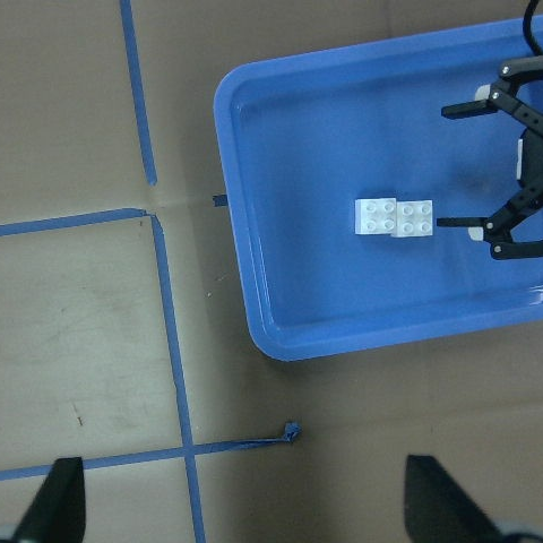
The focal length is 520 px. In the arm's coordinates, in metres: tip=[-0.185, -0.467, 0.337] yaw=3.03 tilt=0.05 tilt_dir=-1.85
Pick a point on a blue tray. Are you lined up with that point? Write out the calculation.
Blue tray: at (322, 130)
Spot straight below the gripper: (219, 311)
Offset right in the image ≈ 0.099 m
Offset up in the image ≈ 0.169 m
Image right, in the arm's axes = (cos(yaw), sin(yaw)) = (cos(3.03), sin(3.03)) = (-0.994, 0.111)
Image up, in the arm's axes = (-sin(yaw), cos(yaw)) = (-0.111, -0.994)
Move = offset right · image right + offset up · image up = 0.099 · (-0.994, 0.111) + 0.169 · (-0.111, -0.994) = (-0.117, -0.157) m
New position = tip + move = (-0.185, -0.467) + (-0.117, -0.157) = (-0.302, -0.624) m
Distance to move = √((-0.117)² + (-0.157)²) = 0.196 m
Lined up (within 0.02 m)? 0.196 ≥ 0.02, so no
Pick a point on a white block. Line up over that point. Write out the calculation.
White block: at (376, 215)
Spot straight below the gripper: (219, 311)
Offset right in the image ≈ 0.143 m
Offset up in the image ≈ 0.088 m
Image right, in the arm's axes = (cos(yaw), sin(yaw)) = (cos(3.03), sin(3.03)) = (-0.994, 0.111)
Image up, in the arm's axes = (-sin(yaw), cos(yaw)) = (-0.111, -0.994)
Move = offset right · image right + offset up · image up = 0.143 · (-0.994, 0.111) + 0.088 · (-0.111, -0.994) = (-0.152, -0.072) m
New position = tip + move = (-0.185, -0.467) + (-0.152, -0.072) = (-0.337, -0.539) m
Distance to move = √((-0.152)² + (-0.072)²) = 0.168 m
Lined up before moving (within 0.02 m)? 0.168 ≥ 0.02, so no
